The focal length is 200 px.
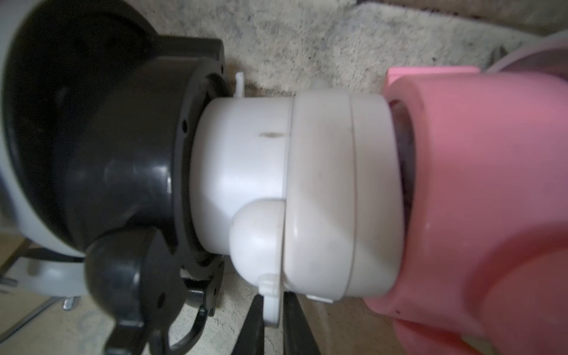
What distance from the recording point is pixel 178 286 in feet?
0.24

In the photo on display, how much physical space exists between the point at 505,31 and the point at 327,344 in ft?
0.62

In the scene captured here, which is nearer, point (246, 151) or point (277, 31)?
point (246, 151)

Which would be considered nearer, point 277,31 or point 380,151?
point 380,151

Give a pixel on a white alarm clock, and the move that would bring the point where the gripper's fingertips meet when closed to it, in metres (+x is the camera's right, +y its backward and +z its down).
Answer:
[307,190], offset (0.010, 0.031, -0.049)

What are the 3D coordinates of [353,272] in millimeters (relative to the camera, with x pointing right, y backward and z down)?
(24, -62, 25)

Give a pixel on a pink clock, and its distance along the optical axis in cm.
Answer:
(476, 199), 5.4 cm

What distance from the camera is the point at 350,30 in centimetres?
11.4

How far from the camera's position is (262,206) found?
0.234 ft

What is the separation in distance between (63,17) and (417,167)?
0.12m

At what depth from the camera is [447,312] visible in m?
0.06

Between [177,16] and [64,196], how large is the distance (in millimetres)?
123

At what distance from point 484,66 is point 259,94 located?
12.8cm

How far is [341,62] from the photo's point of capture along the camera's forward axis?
0.12 metres

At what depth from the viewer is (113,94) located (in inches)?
2.69

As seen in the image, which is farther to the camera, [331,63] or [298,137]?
[331,63]

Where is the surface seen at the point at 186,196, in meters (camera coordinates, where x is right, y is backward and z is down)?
(-0.034, -0.075, 0.004)

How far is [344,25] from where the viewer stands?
4.45 inches

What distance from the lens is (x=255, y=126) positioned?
78 mm

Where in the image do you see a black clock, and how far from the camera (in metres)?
(122, 153), 0.064 metres
